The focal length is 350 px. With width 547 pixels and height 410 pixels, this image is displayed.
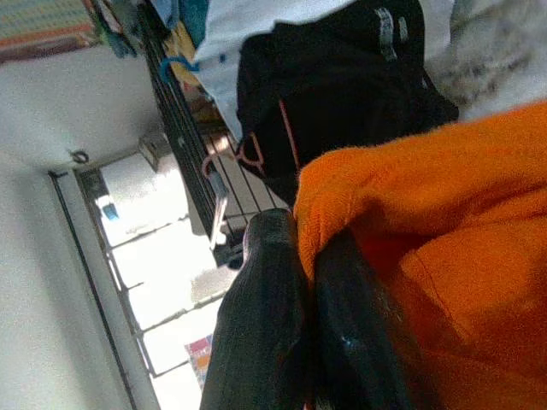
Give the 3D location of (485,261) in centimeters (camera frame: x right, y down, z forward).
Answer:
(5.6, 1.4, 9.0)

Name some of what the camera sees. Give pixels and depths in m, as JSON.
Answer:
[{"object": "orange cloth", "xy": [444, 257], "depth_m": 0.094}]

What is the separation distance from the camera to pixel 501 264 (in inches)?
3.52

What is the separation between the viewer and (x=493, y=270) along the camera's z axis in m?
0.090

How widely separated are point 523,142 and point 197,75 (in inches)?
27.29

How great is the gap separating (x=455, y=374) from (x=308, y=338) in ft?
0.140

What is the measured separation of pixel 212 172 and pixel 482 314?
23.00 inches

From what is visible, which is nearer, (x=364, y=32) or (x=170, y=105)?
(x=364, y=32)

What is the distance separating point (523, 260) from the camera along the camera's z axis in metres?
0.088

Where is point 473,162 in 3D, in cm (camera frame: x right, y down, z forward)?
(4.7, -1.1, 8.1)

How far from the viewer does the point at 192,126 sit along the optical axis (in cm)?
66.6

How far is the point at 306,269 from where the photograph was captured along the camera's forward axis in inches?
2.66

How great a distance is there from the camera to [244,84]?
0.570 metres

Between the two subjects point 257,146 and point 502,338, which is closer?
point 502,338

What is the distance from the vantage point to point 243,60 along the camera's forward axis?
556 mm

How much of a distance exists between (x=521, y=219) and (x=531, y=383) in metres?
0.040

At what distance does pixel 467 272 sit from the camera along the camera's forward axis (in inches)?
3.59
